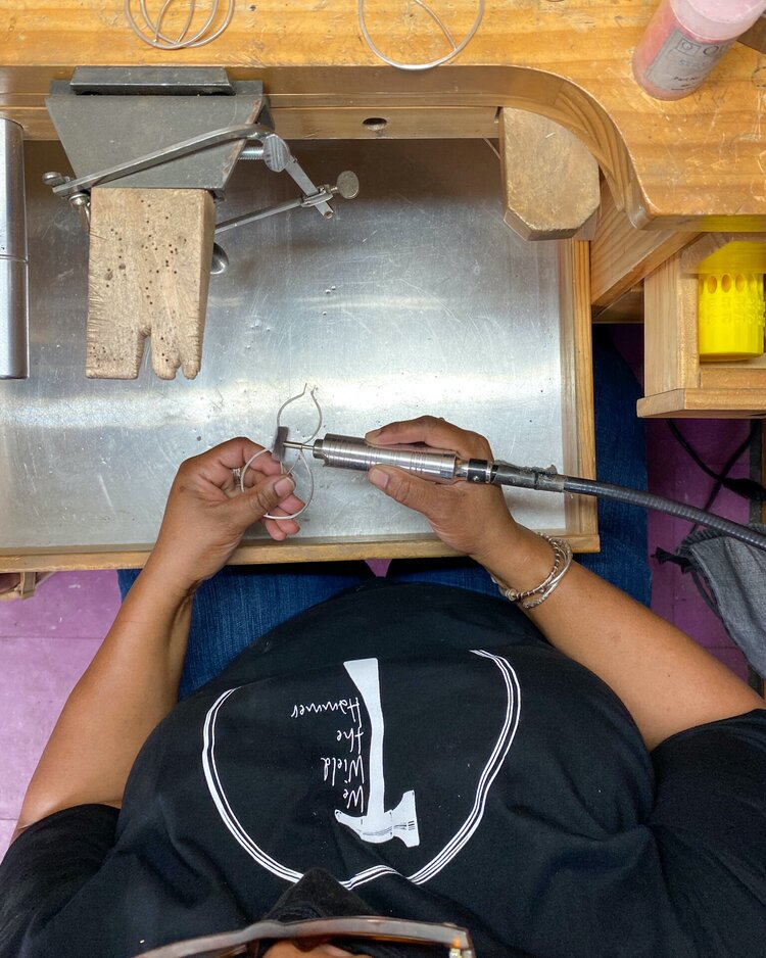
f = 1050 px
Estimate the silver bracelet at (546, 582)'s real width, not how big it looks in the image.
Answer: 5.8 cm
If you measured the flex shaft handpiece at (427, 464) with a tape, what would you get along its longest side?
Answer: 19.0 cm
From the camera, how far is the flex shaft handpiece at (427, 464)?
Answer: 70.1 cm
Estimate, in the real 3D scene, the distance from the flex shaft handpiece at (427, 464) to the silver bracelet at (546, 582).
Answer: 13.9 cm
